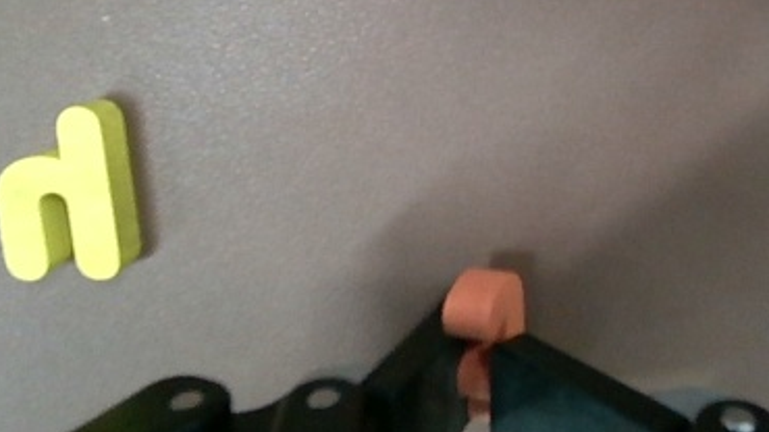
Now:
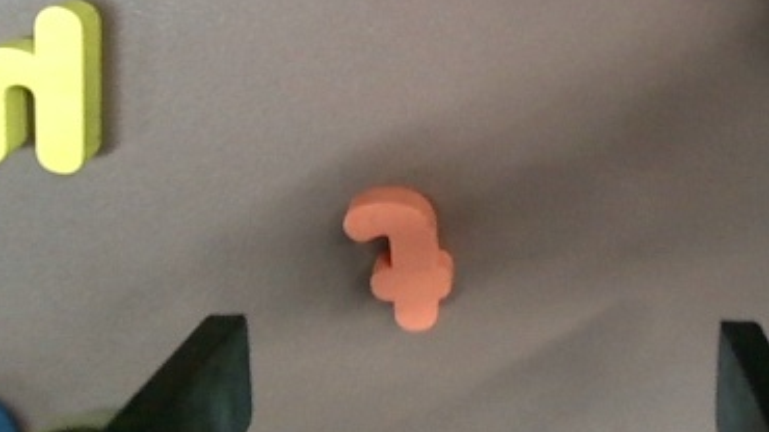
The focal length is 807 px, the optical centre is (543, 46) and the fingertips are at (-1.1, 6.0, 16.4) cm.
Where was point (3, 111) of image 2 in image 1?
[40, 222]
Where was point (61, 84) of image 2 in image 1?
[89, 186]
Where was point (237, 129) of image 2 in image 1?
[275, 211]
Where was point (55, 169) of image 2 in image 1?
[96, 276]
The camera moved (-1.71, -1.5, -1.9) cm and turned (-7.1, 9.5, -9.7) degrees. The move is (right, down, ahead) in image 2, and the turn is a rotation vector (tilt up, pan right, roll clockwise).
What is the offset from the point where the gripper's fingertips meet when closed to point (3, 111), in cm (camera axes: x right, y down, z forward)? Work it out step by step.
Match in image 1: (40, 222)
Lens distortion: small
Corrected for the turn = (40, 222) rotated by (7.1, -9.5, 9.7) degrees = (-178, 27)
Disparity in x = -178 - 3 = -181 px
Pixels from centre = -178 - 543 = -721 px
Depth = (focal length × move right - pixels from centre × move ahead) / disparity = (807 × (-1.71) - (-721) × (-1.9)) / (-181) = (-1379.97 - 1369.9) / (-181) = -2749.87 / (-181) = 15.2 cm
Right of the camera = (x - centre x) × depth / focal length = (3 - 543) × 15.2 / 807 = -10.2 cm
Down from the camera = (y - centre y) × depth / focal length = (111 - 46) × 15.2 / 807 = 1.2 cm
From the fingertips = (right, down, depth) - fingertips = (-10.2, 1.2, 15.2) - (-1.1, 6.0, 16.4) = (-9.1, -4.8, -1.2) cm
Between the fingers? no
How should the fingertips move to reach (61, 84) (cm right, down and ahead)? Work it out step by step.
Match in image 1: (89, 186)
Lens distortion: small
Corrected for the turn = (89, 186) rotated by (7.1, -9.5, 9.7) degrees = (-113, -3)
Disparity in x = -113 - 61 = -174 px
Pixels from centre = -113 - 543 = -656 px
Depth = (focal length × move right - pixels from centre × move ahead) / disparity = (807 × (-1.71) - (-656) × (-1.9)) / (-174) = (-1379.97 - 1246.4) / (-174) = -2626.37 / (-174) = 15.1 cm
Right of the camera = (x - centre x) × depth / focal length = (61 - 543) × 15.1 / 807 = -9.0 cm
Down from the camera = (y - centre y) × depth / focal length = (84 - 46) × 15.1 / 807 = 0.7 cm
From the fingertips = (right, down, depth) - fingertips = (-9.0, 0.7, 15.1) - (-1.1, 6.0, 16.4) = (-7.9, -5.3, -1.3) cm
Between the fingers? no
